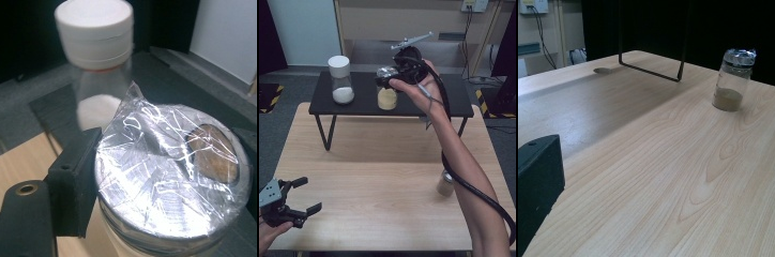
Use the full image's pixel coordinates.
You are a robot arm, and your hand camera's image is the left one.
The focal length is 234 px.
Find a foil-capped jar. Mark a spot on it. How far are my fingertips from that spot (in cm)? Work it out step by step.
Where the fingertips would meet: at (163, 142), depth ≈ 11.2 cm
Foil-capped jar: at (170, 177), depth ≈ 8.3 cm
Ahead = object depth − fingertip depth = 8.3 − 11.2 = -2.9 cm
Right of the fingertips ≈ 0.0 cm
Down from the fingertips ≈ 1.1 cm
Distance = √(ahead² + right² + down²) = √((-2.9)² + 0.0² + 1.1²) = 3.1 cm
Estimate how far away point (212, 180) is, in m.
0.082
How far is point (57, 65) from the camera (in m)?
1.745
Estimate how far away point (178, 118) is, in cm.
10.2
